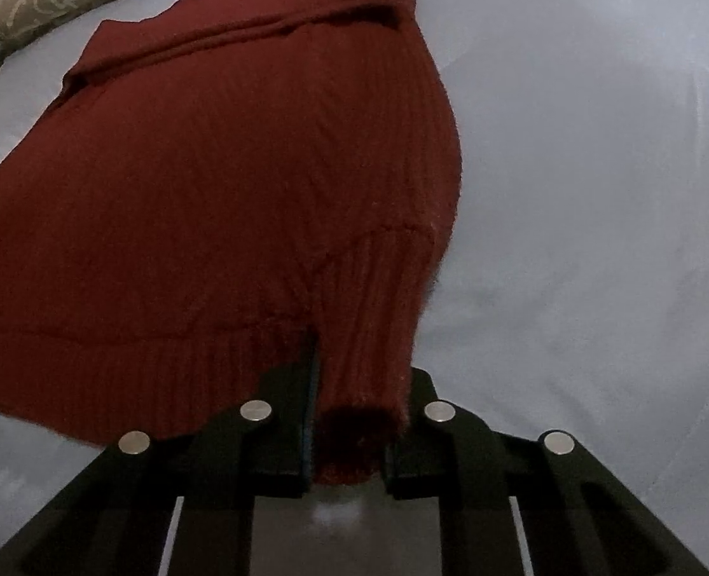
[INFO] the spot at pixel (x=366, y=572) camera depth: 0.12 m
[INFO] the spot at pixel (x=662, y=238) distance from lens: 0.16 m
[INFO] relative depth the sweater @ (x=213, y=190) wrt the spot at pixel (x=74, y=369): 0.05 m
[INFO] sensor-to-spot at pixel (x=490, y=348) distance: 0.15 m
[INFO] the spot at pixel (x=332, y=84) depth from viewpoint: 0.22 m
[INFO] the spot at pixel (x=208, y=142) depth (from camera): 0.21 m
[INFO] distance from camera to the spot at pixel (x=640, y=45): 0.24 m
